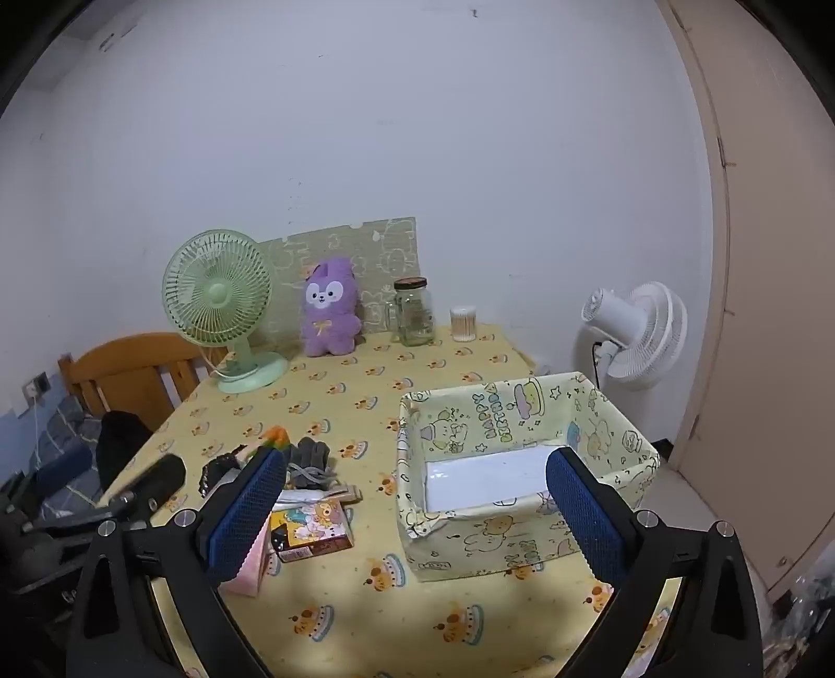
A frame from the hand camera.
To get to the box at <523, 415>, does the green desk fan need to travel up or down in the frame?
Down

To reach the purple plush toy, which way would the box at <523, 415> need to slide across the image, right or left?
Left

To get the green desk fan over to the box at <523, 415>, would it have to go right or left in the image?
Right

